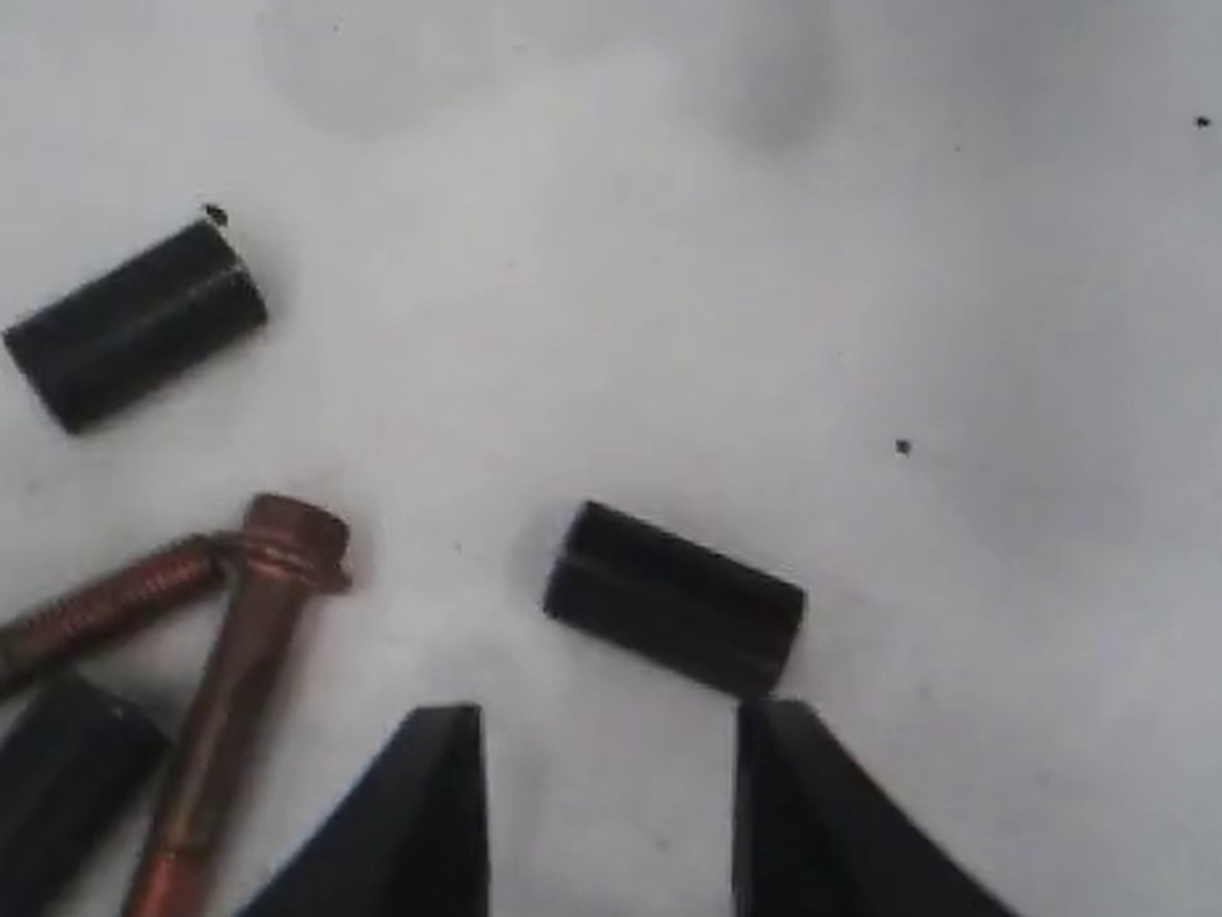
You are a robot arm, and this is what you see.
So how long's the black sleeve? In cm, please. Return JSON.

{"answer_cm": 3.4}

Given the black sleeve and the white worktop, return the one closer to the camera. Return JSON.

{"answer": "black sleeve"}

What does the black sleeve measure across? In cm, please. Return JSON.

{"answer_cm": 1.7}

